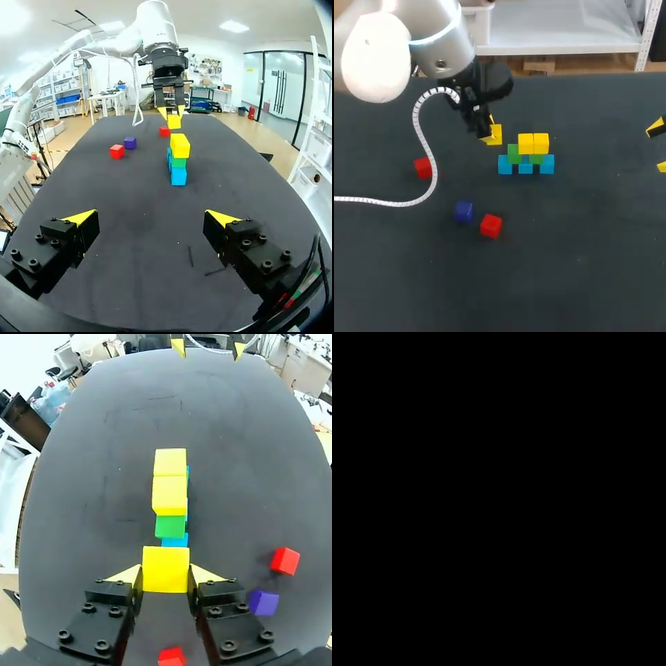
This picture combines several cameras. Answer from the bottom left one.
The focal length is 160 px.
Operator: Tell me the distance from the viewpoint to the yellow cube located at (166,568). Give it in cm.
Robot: 10.6 centimetres
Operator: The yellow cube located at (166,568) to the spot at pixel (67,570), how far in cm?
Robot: 20.8 centimetres
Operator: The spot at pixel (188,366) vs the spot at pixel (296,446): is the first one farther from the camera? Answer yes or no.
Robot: yes
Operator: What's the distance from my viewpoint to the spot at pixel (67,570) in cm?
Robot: 21.7 centimetres
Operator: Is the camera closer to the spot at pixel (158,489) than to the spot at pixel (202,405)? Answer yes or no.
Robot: yes
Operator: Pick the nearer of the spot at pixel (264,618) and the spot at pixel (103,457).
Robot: the spot at pixel (264,618)
